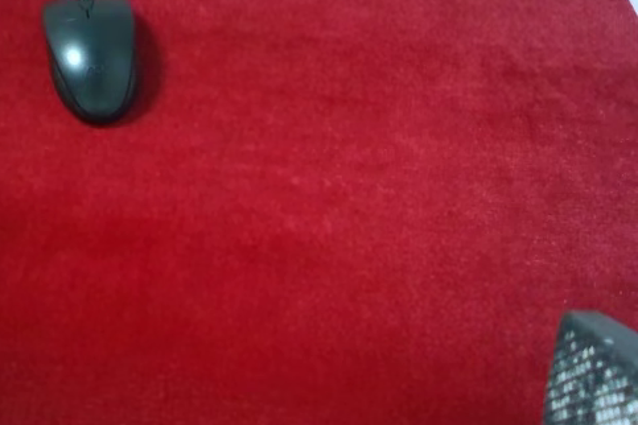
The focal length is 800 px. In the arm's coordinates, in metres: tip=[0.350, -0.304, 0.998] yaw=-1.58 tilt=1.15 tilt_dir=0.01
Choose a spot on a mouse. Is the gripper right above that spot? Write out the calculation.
Mouse: at (93, 54)
Spot straight below the gripper: below the image
Error right in the image ≈ -0.071 m
Error up in the image ≈ 0.316 m
Image right, in the arm's axes = (cos(yaw), sin(yaw)) = (cos(-1.58), sin(-1.58)) = (-0.009, -1.000)
Image up, in the arm's axes = (-sin(yaw), cos(yaw)) = (1.000, -0.009)
Move = error right · image right + error up · image up = -0.071 · (-0.009, -1.000) + 0.316 · (1.000, -0.009) = (0.317, 0.068) m
New position = tip + move = (0.350, -0.304) + (0.317, 0.068) = (0.667, -0.236) m
Length of the move = √(0.317² + 0.068²) = 0.324 m
Lined up (within 0.02 m)? 0.324 ≥ 0.02, so no
